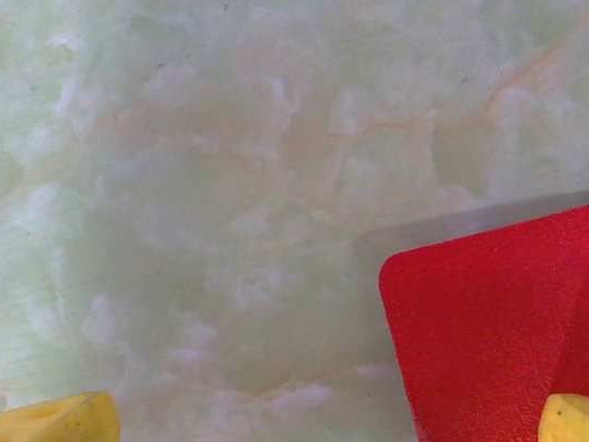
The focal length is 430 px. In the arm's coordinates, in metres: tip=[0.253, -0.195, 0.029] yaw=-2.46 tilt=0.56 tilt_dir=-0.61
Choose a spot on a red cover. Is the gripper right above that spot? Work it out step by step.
Red cover: pixel (518, 343)
Going straight down, the gripper lands at: (338, 371)
Offset right in the image ≈ 0.043 m
Offset up in the image ≈ 0.010 m
Image right, in the arm's axes = (cos(yaw), sin(yaw)) = (cos(-2.46), sin(-2.46)) = (-0.777, -0.630)
Image up, in the arm's axes = (-sin(yaw), cos(yaw)) = (0.630, -0.777)
Move = offset right * image right + offset up * image up = 0.043 * (-0.777, -0.630) + 0.010 * (0.630, -0.777) = (-0.027, -0.035) m
New position = tip + move = (0.253, -0.195) + (-0.027, -0.035) = (0.226, -0.230) m
Length of the move = sqrt((-0.027)^2 + (-0.035)^2) = 0.044 m
Lined up (within 0.02 m)? 0.044 >= 0.02, so no
